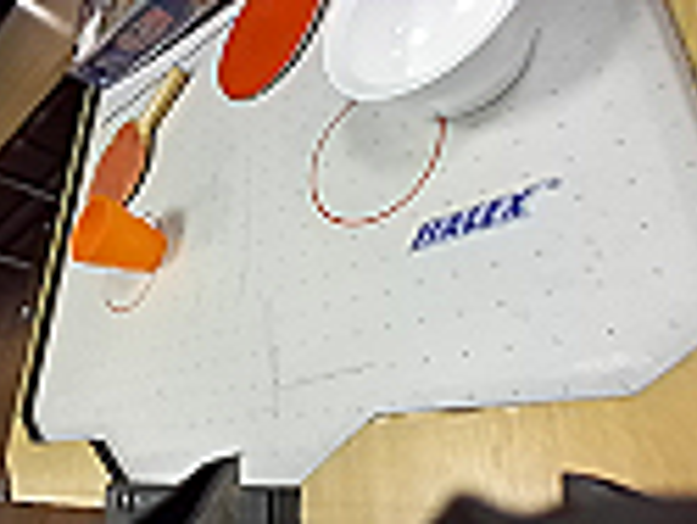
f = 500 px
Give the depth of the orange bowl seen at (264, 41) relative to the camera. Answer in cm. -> 53.4 centimetres.
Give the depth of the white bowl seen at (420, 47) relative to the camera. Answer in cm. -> 36.8 centimetres.
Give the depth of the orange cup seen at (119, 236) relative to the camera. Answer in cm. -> 50.3 centimetres.
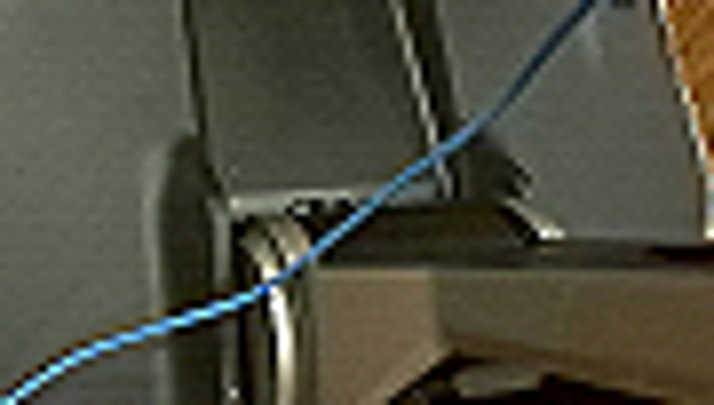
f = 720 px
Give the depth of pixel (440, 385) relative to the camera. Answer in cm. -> 29.9 centimetres.
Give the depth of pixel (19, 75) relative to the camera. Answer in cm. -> 38.8 centimetres.
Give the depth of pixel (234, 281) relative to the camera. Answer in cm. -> 37.6 centimetres.
